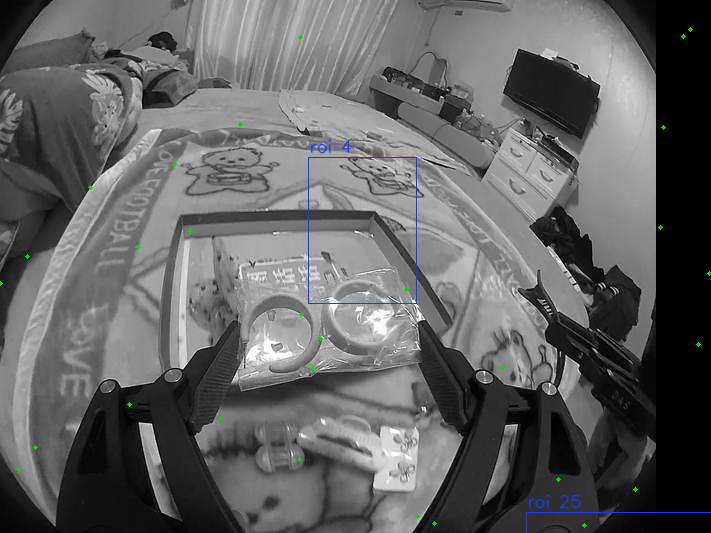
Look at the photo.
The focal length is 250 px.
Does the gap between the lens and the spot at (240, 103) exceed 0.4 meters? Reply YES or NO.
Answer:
YES.
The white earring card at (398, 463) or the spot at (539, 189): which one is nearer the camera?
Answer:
The closer one is the white earring card at (398, 463).
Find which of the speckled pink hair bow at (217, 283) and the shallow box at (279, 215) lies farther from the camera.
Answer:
Probably the shallow box.
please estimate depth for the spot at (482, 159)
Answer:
That's 1.445 meters.
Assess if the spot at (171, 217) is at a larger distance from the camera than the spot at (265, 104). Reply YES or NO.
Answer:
NO.
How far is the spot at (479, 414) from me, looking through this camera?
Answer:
0.053 meters from the camera.
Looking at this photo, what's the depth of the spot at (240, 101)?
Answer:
It's about 0.985 meters away.
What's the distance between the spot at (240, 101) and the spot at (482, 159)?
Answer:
It's about 1.590 meters.
